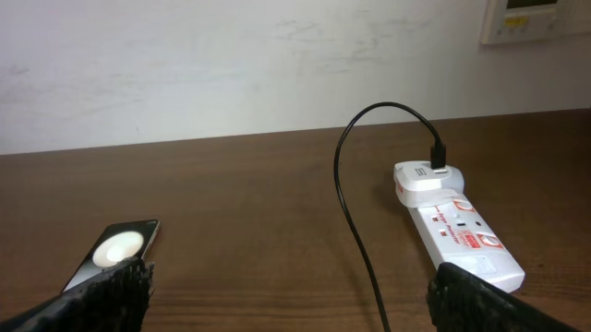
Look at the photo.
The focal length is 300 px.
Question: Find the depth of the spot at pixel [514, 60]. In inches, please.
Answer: 21.9 in

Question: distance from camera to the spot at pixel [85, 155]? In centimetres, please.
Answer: 61.8 cm

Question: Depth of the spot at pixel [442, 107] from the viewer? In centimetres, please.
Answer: 60.3 cm

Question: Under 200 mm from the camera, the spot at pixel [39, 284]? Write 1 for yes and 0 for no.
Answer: 0

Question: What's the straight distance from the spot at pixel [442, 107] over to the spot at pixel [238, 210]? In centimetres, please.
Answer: 46.0 cm

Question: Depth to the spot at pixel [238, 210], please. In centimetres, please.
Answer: 40.9 cm

